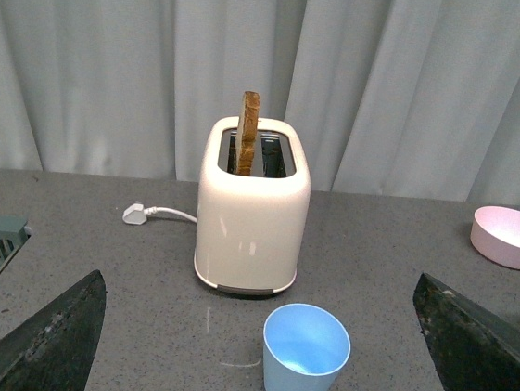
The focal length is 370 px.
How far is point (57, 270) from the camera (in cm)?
50.2
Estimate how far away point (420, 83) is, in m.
0.60
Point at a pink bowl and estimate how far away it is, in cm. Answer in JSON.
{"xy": [489, 234], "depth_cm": 55.3}
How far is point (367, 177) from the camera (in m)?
0.69
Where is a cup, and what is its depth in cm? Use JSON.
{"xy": [307, 348], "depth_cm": 37.5}
